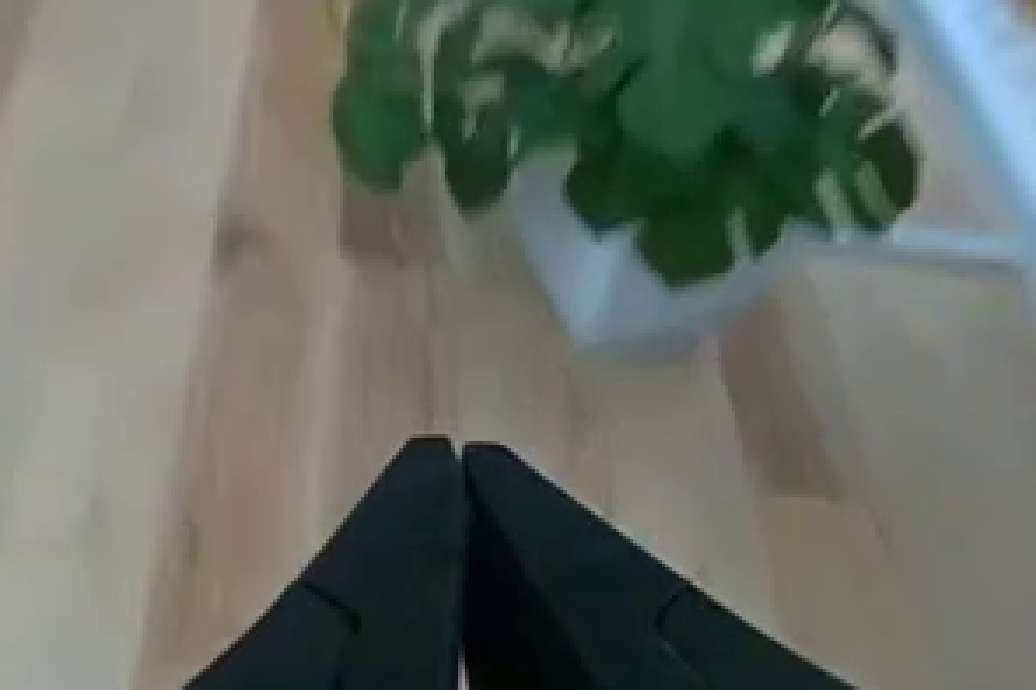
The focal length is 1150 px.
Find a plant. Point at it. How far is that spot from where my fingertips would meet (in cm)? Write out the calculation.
Where the fingertips would meet: at (463, 491), depth ≈ 10.9 cm
Plant: at (673, 61), depth ≈ 28.6 cm
Forward = object depth - fingertip depth = 28.6 - 10.9 = 17.7 cm
Right of the fingertips ≈ 7.0 cm
Down from the fingertips ≈ -7.7 cm
Distance = sqrt(forward^2 + right^2 + down^2) = sqrt(17.7^2 + 7.0^2 + (-7.7)^2) = 20.5 cm
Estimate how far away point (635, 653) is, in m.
0.066
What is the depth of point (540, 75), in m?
0.328
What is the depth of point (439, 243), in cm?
41.0
